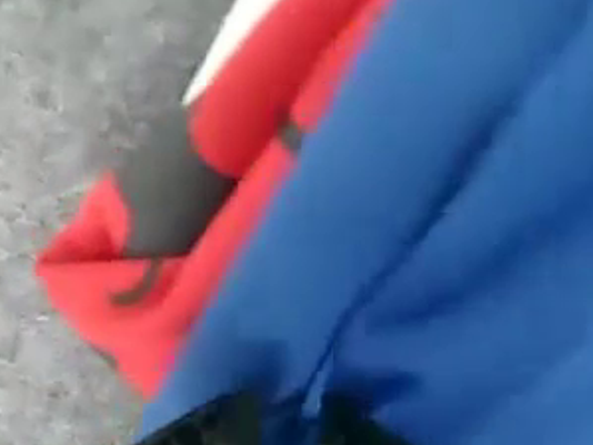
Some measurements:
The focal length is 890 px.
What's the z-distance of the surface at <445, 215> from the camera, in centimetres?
It's 12.6 cm away.
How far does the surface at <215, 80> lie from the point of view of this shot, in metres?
That's 0.127 m.
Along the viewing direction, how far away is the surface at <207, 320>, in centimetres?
Estimated at 13.2 cm.
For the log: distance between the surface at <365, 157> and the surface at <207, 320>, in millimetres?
I get 34 mm.
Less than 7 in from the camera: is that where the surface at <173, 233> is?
Yes.
